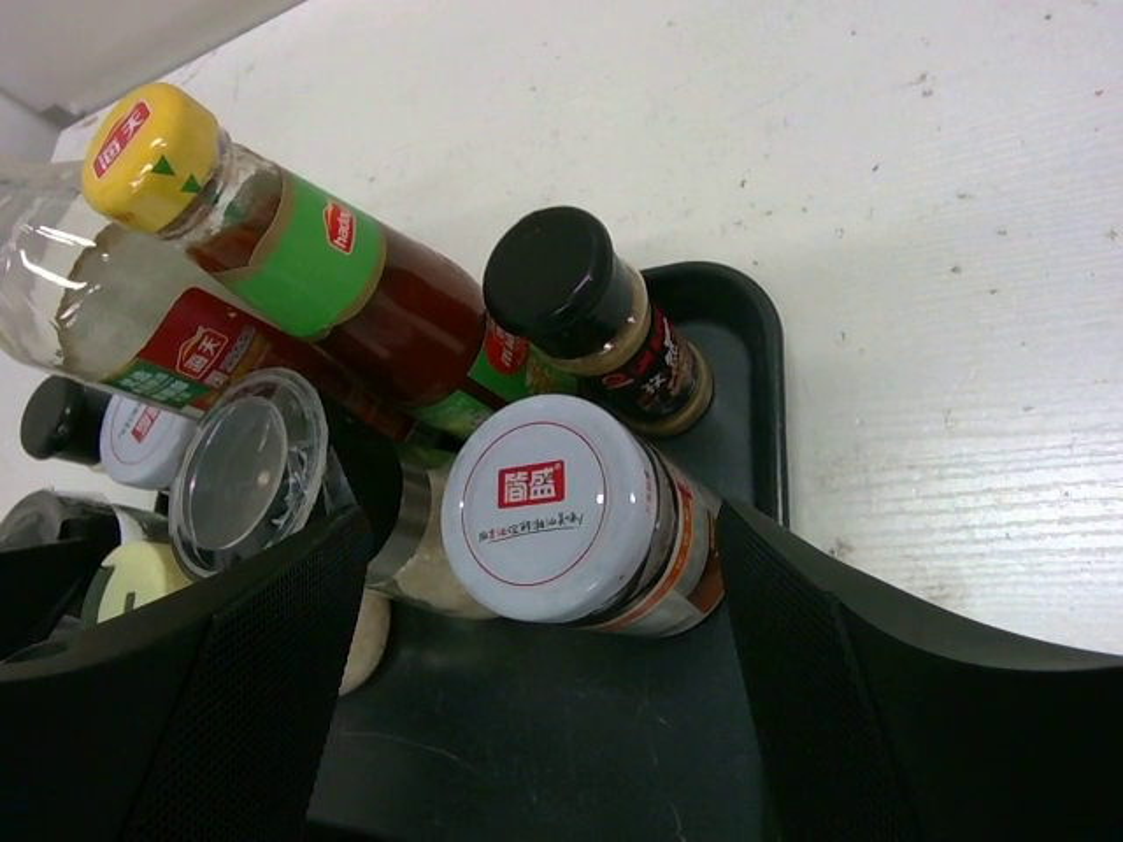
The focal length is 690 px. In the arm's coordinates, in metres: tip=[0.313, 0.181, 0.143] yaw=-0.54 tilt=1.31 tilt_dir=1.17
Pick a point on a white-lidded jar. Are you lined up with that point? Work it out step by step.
White-lidded jar: at (571, 525)
Where the gripper would land if it went straight down: (598, 542)
Error right in the picture ≈ -0.007 m
Error up in the picture ≈ 0.005 m
Picture right, in the arm's axes = (cos(yaw), sin(yaw)) = (cos(-0.54), sin(-0.54)) = (0.858, -0.514)
Picture up, in the arm's axes = (-sin(yaw), cos(yaw)) = (0.514, 0.858)
Move = error right * picture right + error up * picture up = -0.007 * (0.858, -0.514) + 0.005 * (0.514, 0.858) = (-0.003, 0.008) m
Goal = tip + move = (0.313, 0.181) + (-0.003, 0.008) = (0.310, 0.189) m
Length of the move = sqrt((-0.003)^2 + 0.008^2) = 0.009 m
Lined up (within 0.02 m)? 0.009 < 0.02, so yes
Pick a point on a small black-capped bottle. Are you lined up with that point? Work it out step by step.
Small black-capped bottle: at (558, 290)
Where the gripper would land if it went straight down: (598, 542)
Error right in the picture ≈ -0.003 m
Error up in the picture ≈ 0.068 m
Picture right, in the arm's axes = (cos(yaw), sin(yaw)) = (cos(-0.54), sin(-0.54)) = (0.858, -0.514)
Picture up, in the arm's axes = (-sin(yaw), cos(yaw)) = (0.514, 0.858)
Move = error right * picture right + error up * picture up = -0.003 * (0.858, -0.514) + 0.068 * (0.514, 0.858) = (0.032, 0.060) m
Goal = tip + move = (0.313, 0.181) + (0.032, 0.060) = (0.345, 0.241) m
Length of the move = sqrt(0.032^2 + 0.060^2) = 0.068 m
Lined up (within 0.02 m)? 0.068 >= 0.02, so no
